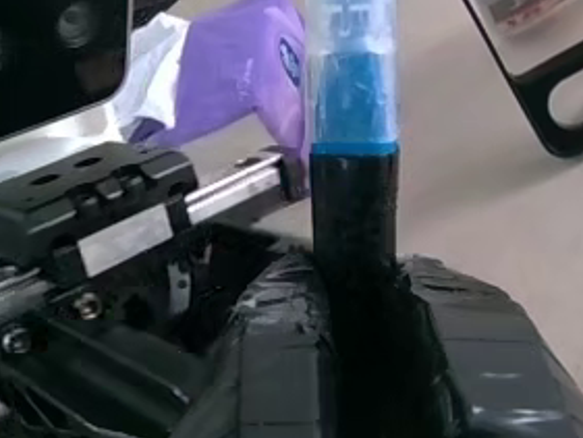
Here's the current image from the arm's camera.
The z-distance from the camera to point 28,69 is 15.3 cm.
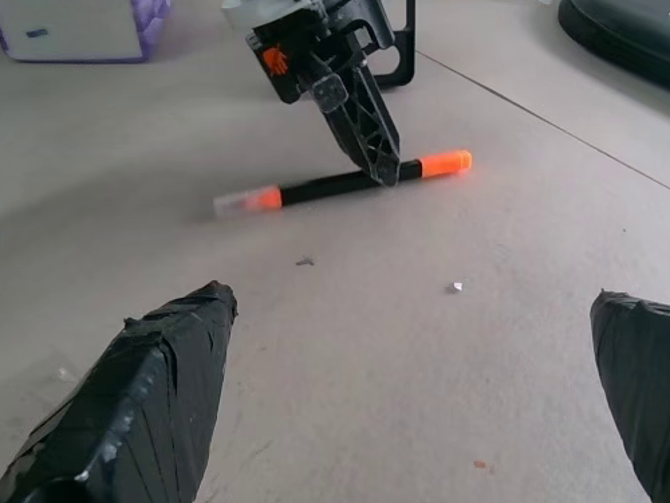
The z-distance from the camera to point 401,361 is 20.6 cm.
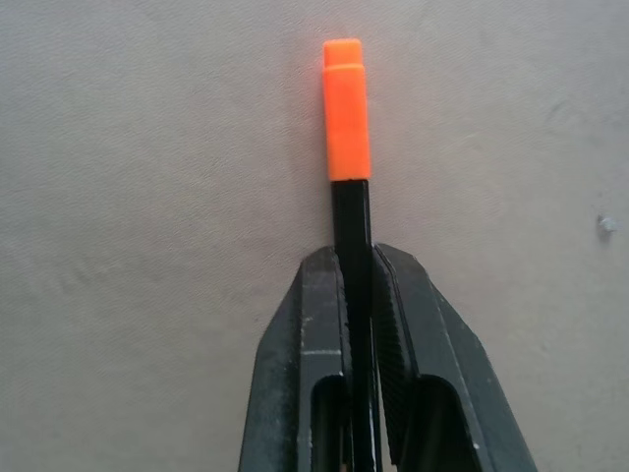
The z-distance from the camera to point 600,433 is 12.0 cm.
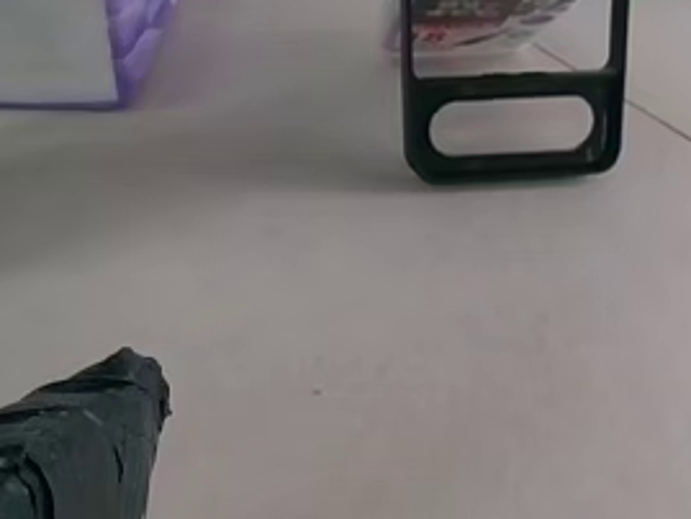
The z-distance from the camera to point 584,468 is 24.3 cm.
